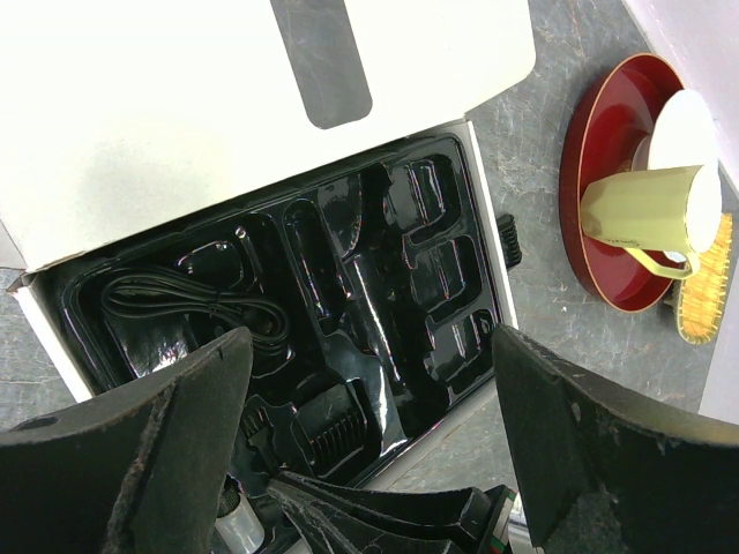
Query: I want to know how far point (161, 492) is from the camera. (Unit: centimetres) Digits only.
Result: 8.5
Query: I want to know how far point (663, 366) is from the camera. (Unit: centimetres) Digits only.
Result: 68.2
Query: I want to know how far point (352, 316) is from the camera. (Unit: centimetres) Digits only.
Result: 28.9
